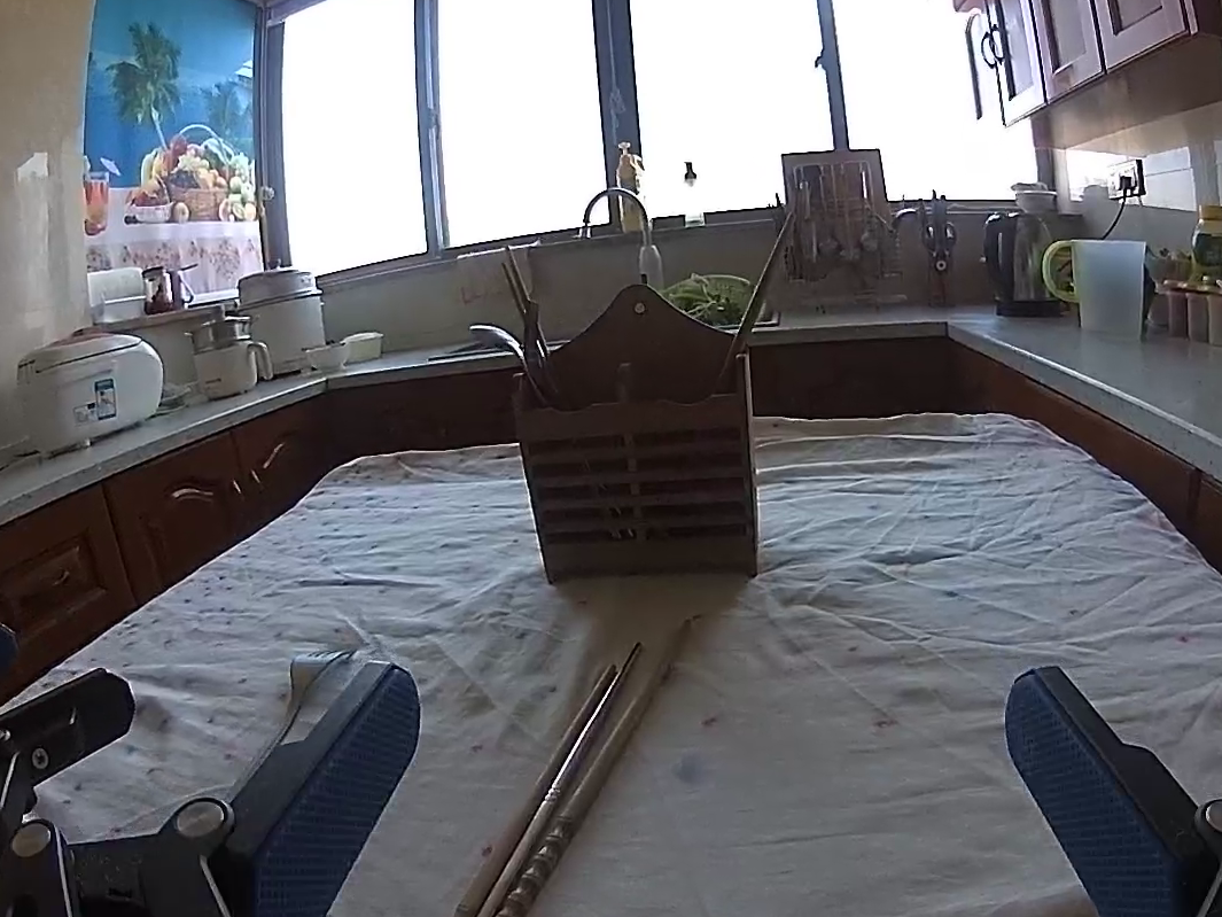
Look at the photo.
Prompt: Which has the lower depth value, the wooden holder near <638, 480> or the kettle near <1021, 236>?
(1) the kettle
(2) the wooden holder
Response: (2)

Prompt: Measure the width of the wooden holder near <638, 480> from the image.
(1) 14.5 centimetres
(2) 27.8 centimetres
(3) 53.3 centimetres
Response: (1)

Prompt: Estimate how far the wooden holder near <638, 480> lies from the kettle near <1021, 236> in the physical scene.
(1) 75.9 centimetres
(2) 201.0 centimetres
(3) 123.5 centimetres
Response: (3)

